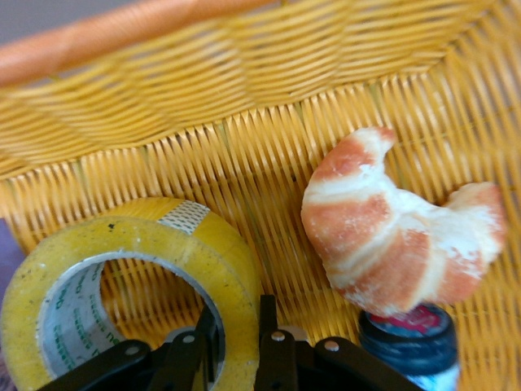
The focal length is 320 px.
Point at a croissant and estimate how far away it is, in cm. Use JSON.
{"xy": [391, 236], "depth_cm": 14.0}
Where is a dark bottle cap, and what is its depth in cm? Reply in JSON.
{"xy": [410, 337], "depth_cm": 15.4}
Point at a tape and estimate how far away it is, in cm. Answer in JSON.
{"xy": [154, 245], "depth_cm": 12.2}
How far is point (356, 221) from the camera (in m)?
0.141
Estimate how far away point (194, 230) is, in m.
0.128
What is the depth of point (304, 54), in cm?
13.9
